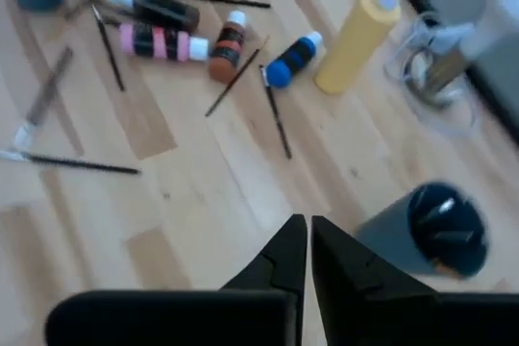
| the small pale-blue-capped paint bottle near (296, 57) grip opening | 33 millimetres |
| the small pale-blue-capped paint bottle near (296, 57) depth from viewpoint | 411 millimetres |
